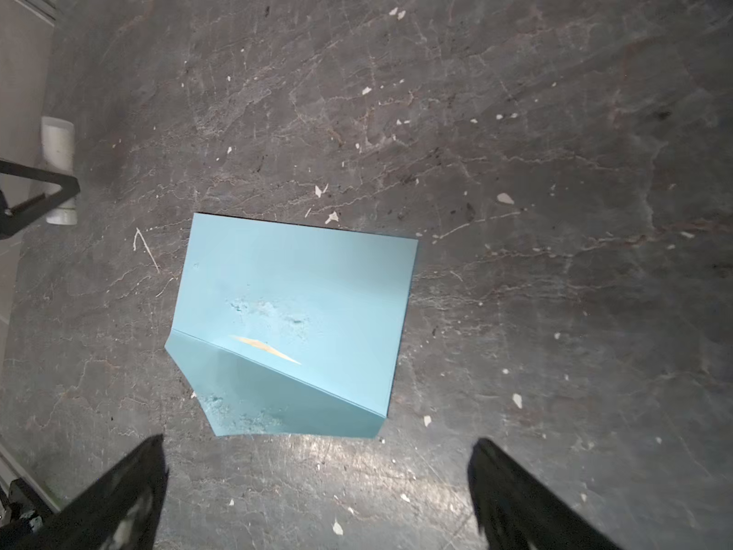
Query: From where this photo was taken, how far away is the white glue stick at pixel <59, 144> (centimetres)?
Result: 26.8 centimetres
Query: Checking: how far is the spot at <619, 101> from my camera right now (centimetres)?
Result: 17.9 centimetres
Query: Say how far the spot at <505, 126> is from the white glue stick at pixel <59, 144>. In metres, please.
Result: 0.400 metres
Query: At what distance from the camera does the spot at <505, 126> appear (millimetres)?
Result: 196 millimetres
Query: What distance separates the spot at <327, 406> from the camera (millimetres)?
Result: 216 millimetres
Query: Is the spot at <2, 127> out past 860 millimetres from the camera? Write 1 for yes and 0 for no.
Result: 0
